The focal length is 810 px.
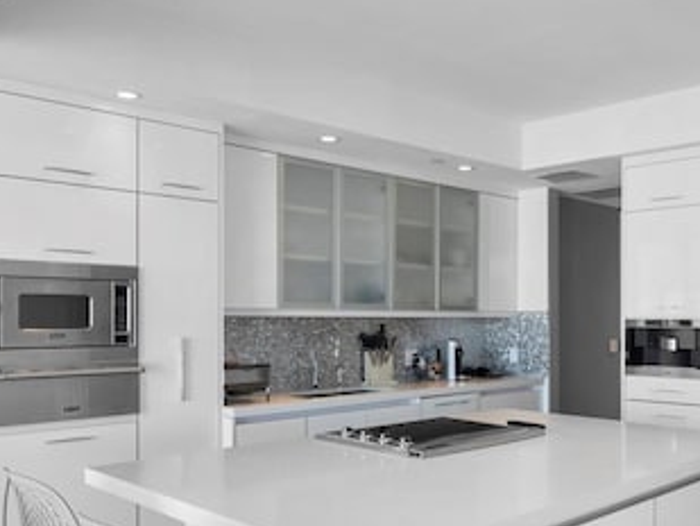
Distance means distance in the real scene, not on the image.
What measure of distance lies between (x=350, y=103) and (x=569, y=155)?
4.94 feet

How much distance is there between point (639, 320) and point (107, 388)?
9.49 ft

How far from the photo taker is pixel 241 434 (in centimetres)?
395

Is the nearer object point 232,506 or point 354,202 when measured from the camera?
point 232,506

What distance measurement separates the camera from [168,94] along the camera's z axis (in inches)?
139

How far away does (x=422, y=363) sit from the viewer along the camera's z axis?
5.65m

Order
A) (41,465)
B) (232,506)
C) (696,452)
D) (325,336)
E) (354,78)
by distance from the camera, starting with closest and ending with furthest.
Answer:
(232,506) → (696,452) → (41,465) → (354,78) → (325,336)

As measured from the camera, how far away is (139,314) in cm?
365

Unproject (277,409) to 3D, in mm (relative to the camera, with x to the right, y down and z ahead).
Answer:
(-359, 738, 4045)

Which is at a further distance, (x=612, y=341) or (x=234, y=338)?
(x=612, y=341)

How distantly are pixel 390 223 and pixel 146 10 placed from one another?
2.07 metres

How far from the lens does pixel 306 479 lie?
6.96 ft

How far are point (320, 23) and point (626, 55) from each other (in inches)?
57.6

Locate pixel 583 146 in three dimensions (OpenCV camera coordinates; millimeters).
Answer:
(1403, -693, 4819)

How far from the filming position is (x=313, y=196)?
4.63m

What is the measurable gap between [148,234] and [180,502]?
200 centimetres

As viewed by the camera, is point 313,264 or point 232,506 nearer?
point 232,506

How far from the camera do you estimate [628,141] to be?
4.59 metres

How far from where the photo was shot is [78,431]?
3459 mm

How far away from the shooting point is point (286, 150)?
450cm

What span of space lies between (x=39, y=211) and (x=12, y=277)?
29 cm

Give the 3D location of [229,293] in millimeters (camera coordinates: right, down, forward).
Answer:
(-617, 166, 4239)

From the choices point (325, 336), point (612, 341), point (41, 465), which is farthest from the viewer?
point (612, 341)
